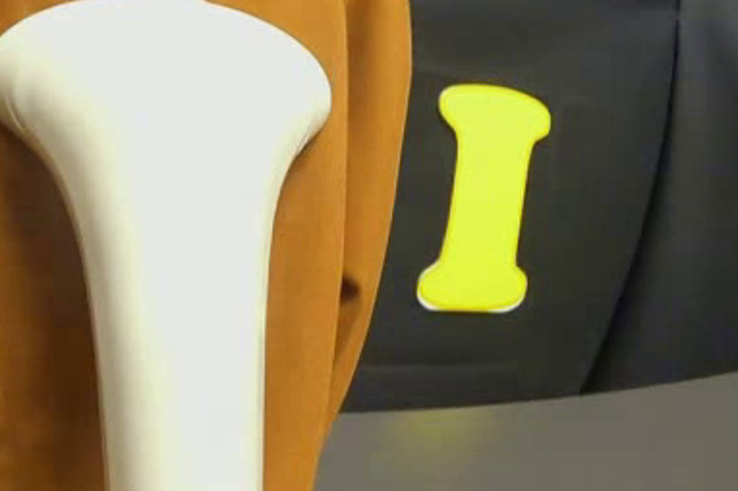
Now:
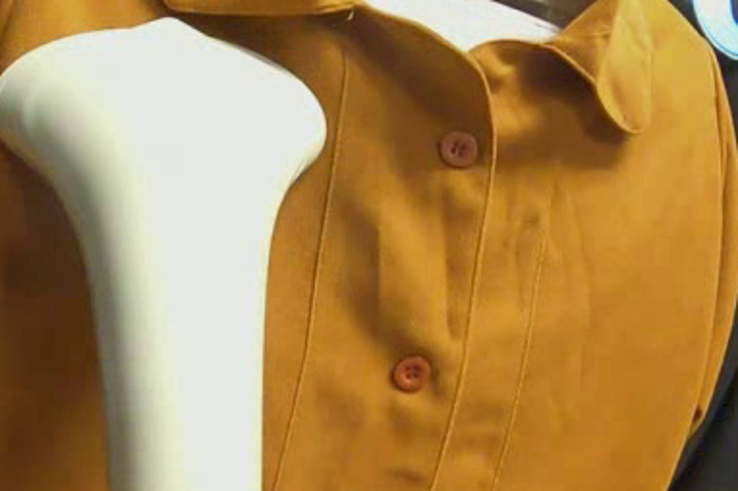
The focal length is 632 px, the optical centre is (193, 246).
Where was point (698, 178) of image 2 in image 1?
out of view
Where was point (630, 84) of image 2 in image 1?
out of view
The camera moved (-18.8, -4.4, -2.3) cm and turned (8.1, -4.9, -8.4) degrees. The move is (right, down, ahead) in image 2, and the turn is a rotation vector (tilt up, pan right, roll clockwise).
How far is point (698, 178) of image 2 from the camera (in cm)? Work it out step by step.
Same point in image 1: out of view, so can't triangulate
Depth ≈ 23.8 cm
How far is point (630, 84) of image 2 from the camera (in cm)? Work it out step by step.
Same point in image 1: out of view, so can't triangulate
Depth ≈ 22.2 cm
